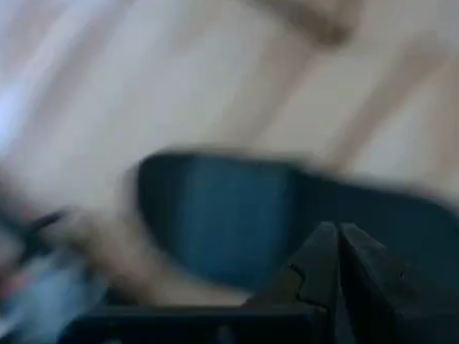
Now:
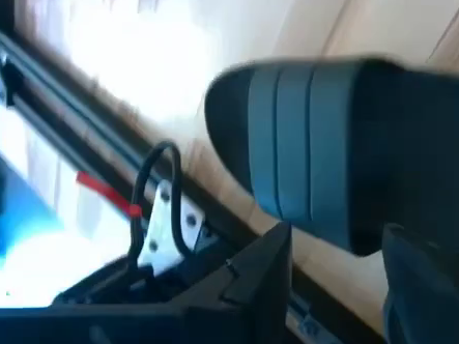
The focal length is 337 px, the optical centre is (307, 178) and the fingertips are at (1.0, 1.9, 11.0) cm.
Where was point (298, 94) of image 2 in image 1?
[245, 180]
